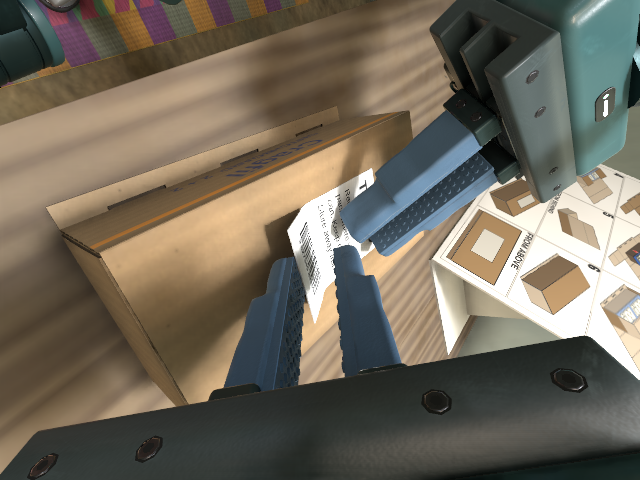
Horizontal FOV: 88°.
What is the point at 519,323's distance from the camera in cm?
57.8

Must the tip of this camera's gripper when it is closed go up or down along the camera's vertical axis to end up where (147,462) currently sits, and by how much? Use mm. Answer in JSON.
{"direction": "down", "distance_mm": 24}

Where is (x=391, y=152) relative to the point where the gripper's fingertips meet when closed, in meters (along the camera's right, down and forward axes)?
(0.048, -0.071, 0.066)

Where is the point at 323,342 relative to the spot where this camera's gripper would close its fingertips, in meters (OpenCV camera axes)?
(0.004, 0.077, 0.143)

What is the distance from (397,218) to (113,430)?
0.16 m

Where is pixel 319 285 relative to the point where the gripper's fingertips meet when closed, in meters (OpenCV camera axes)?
(0.000, 0.010, 0.023)

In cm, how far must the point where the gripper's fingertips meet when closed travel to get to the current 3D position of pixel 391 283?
23.3

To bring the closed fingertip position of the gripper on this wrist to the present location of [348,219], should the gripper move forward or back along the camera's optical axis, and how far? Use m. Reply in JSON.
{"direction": "forward", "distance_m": 0.025}

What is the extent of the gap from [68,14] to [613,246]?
1.16 metres

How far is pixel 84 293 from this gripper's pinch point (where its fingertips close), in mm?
113

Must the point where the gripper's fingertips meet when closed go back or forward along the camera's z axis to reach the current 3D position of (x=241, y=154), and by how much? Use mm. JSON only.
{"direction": "forward", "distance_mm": 56}

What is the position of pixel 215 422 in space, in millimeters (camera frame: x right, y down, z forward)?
(-19, 33, 61)

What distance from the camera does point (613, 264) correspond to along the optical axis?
0.45 meters

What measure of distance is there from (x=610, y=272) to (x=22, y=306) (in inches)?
23.24

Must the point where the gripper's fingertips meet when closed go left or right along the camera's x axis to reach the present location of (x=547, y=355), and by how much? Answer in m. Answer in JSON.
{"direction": "right", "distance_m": 0.040}

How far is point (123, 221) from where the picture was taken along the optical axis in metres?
0.13

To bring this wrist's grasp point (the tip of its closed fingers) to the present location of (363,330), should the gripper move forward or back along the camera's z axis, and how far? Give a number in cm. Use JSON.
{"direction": "back", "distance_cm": 6.0}

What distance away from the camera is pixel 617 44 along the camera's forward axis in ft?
0.37

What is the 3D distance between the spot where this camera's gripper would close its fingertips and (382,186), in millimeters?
54

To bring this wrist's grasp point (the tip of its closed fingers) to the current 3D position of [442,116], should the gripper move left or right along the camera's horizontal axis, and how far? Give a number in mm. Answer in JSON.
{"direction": "right", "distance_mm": 58}
